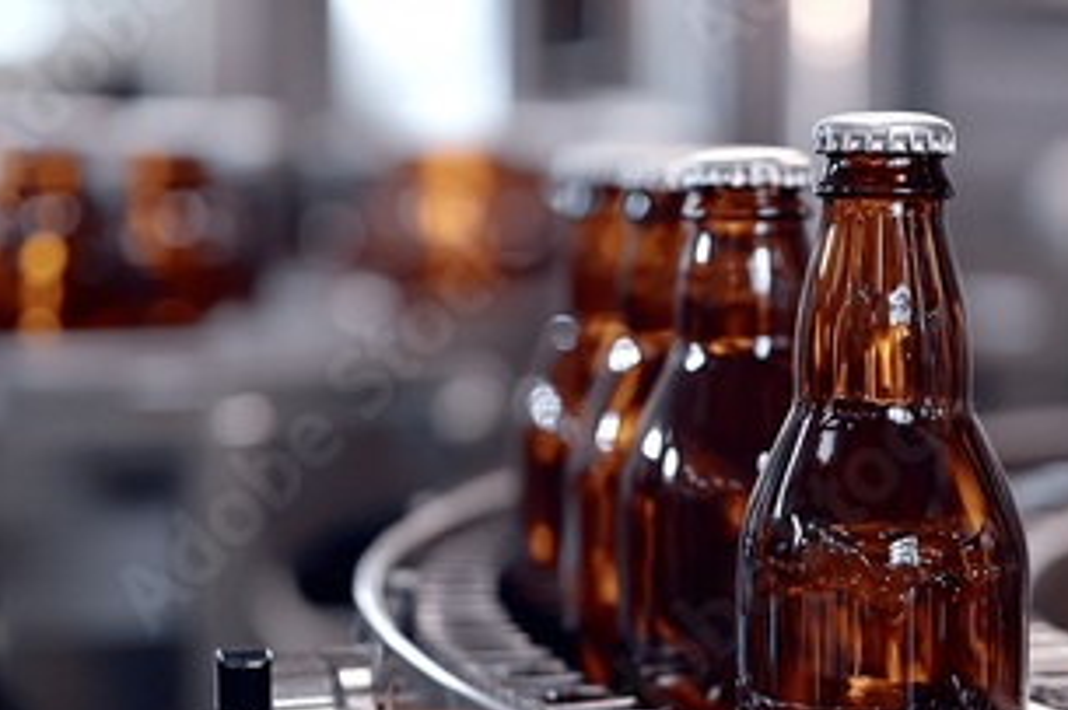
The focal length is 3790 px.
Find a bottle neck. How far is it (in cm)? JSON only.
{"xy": [884, 292], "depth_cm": 70.4}
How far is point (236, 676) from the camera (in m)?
0.79
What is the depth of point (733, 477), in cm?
76.8
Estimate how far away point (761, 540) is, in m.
0.70
